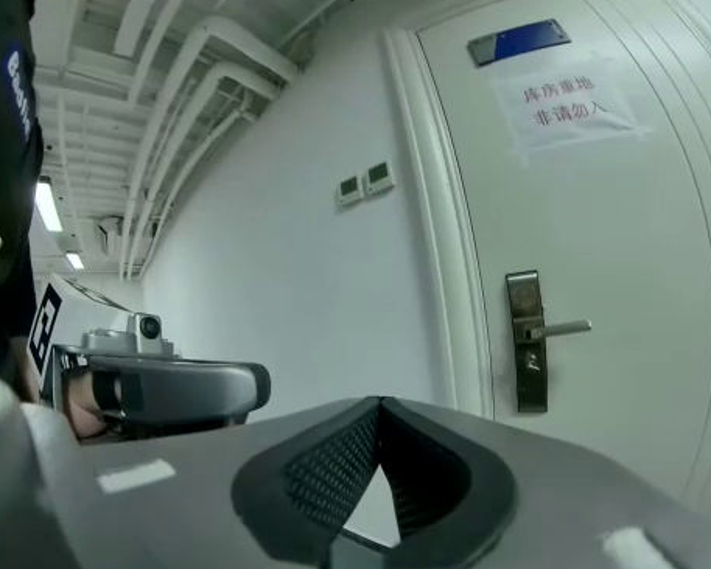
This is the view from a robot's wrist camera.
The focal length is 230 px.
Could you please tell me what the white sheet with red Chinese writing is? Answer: A paper notice
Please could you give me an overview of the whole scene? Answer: This is a wide-angle indoor view of a pale wall and a closed light-coloured door with a lever handle, a blue and grey plate and a sign taped to it. Two small control panels are on the wall, and white pipes run beneath the ceiling. A dark gripper fills the foreground, and a person in dark clothing is partly visible at the left beside another grey device with a small camera.
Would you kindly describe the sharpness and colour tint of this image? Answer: The image is somewhat soft, with a slight cool greenish tint.
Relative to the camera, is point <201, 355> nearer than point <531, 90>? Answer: Nope.
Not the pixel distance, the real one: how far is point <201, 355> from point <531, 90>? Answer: I get 2319 mm.
